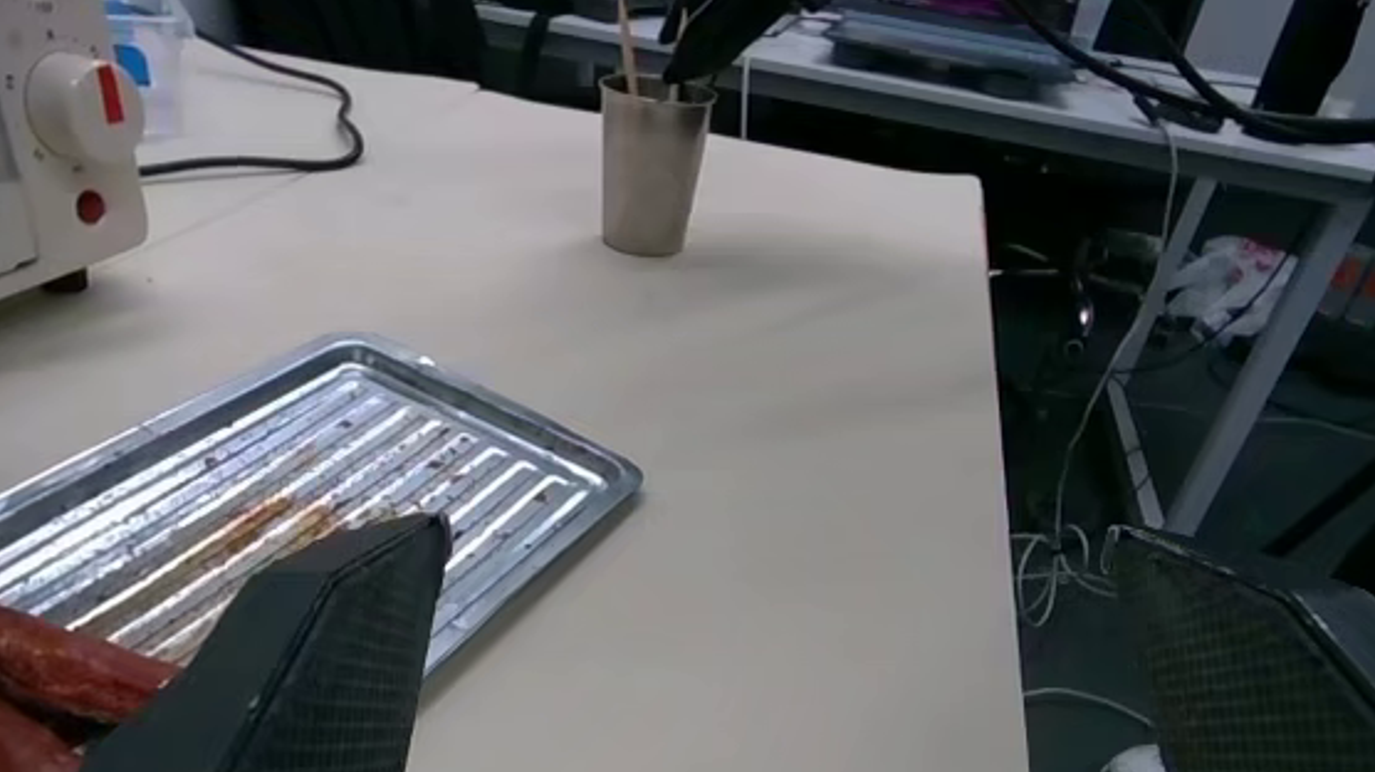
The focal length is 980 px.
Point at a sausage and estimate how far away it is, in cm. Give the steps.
Location: (72, 674)
Edges: (26, 697), (51, 624)
Apparent size = sqrt((51 - 26)**2 + (697 - 624)**2) = 77 px
Physical size ~ 1.7 cm
Depth = focal length * physical size / apparent size = 980 * 1.7 / 77 = 21.6 cm
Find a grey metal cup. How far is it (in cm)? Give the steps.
Location: (654, 142)
Edges: (645, 256), (658, 81)
Apparent size = sqrt((658 - 645)**2 + (256 - 81)**2) = 175 px
Physical size ~ 9.2 cm
Depth = focal length * physical size / apparent size = 980 * 9.2 / 175 = 51.5 cm
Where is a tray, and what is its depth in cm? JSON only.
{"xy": [132, 540], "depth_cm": 28.2}
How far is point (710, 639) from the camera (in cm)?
28.9
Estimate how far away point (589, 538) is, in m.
0.32
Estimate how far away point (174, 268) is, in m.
0.45
